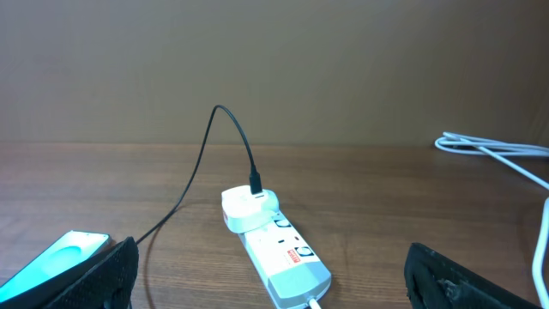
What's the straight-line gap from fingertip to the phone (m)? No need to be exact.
~0.36 m
